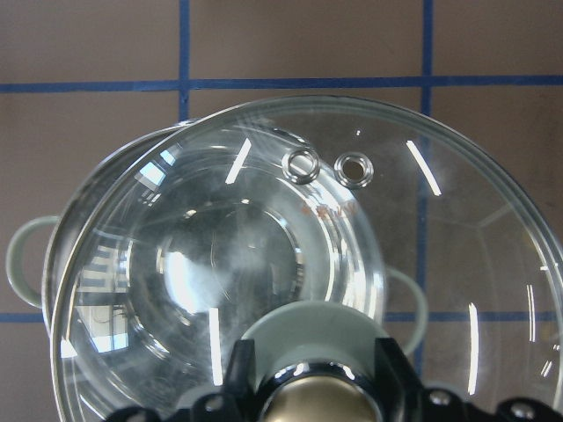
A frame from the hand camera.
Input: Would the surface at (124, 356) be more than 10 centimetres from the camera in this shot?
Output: Yes
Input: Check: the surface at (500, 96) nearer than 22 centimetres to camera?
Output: No
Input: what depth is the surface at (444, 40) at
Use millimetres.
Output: It's 385 millimetres away.
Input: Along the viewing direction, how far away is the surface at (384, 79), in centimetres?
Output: That's 38.8 centimetres.
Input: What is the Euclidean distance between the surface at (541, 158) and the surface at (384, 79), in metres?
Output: Straight line: 0.169 metres.
